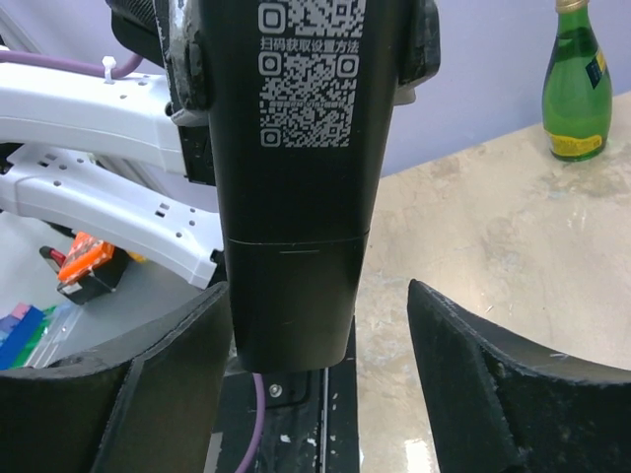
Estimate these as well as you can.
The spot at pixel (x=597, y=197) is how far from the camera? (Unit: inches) 16 in
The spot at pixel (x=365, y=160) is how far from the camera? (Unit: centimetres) 8 cm
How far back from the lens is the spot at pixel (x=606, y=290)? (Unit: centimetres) 34 cm
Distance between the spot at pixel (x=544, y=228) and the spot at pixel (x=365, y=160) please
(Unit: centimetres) 41 cm
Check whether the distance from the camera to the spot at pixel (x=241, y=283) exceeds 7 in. no
